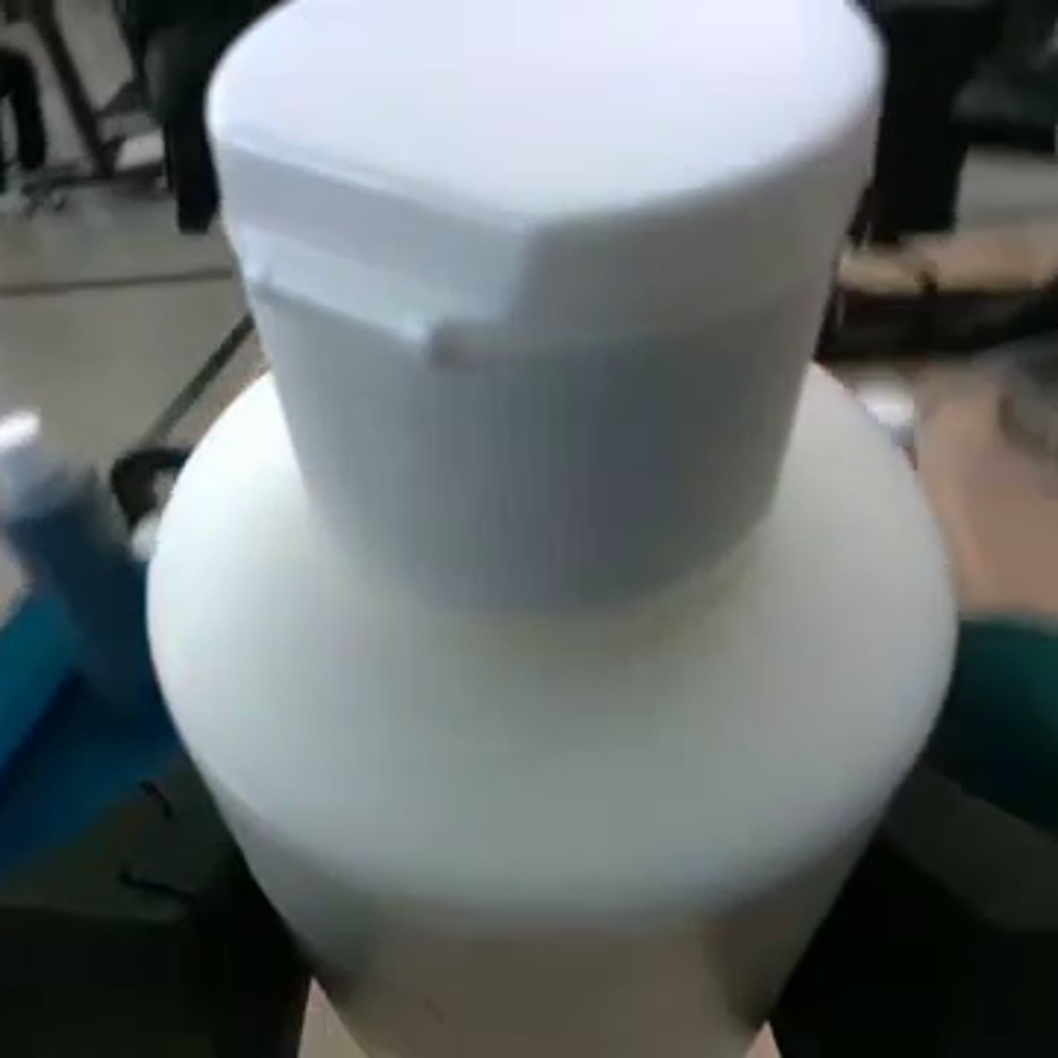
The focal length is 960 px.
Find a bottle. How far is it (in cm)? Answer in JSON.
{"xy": [57, 518], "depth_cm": 40.5}
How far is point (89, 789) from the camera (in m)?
0.456
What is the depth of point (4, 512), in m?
0.404
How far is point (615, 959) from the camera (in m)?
0.057
